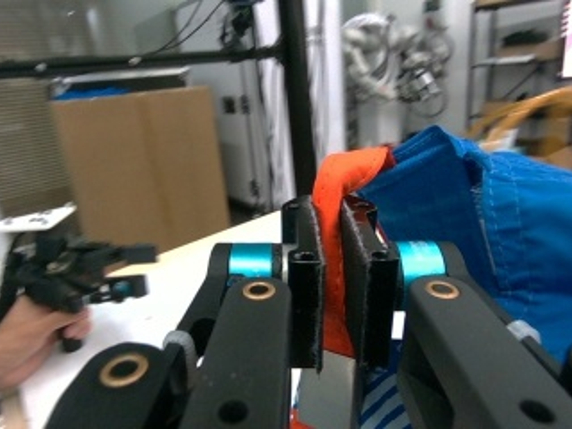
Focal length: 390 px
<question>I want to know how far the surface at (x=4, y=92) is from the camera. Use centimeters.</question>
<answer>241.3 cm</answer>
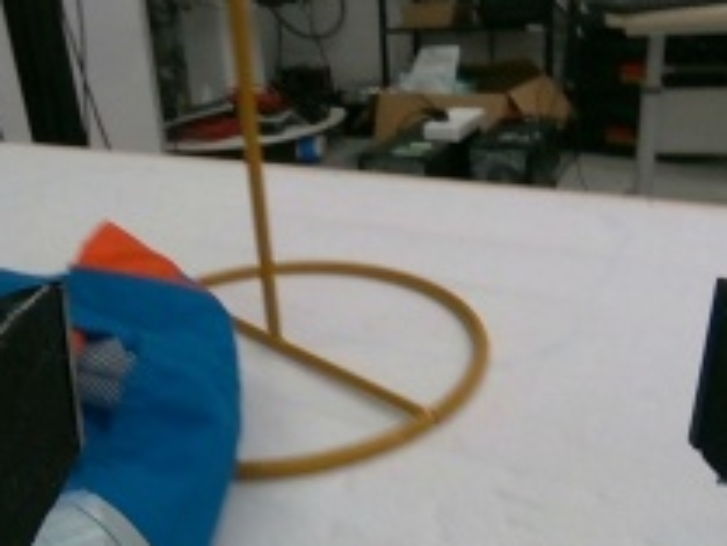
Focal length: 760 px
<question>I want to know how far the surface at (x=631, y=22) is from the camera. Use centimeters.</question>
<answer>134.6 cm</answer>
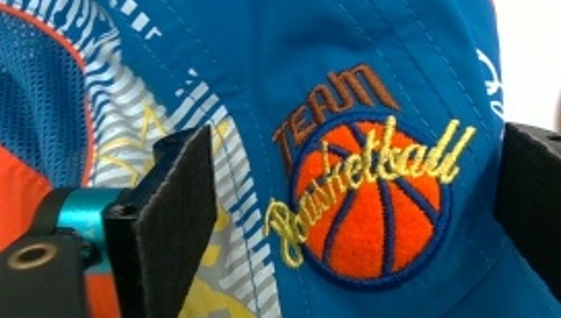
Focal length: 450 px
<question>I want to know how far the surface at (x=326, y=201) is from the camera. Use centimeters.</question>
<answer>11.7 cm</answer>
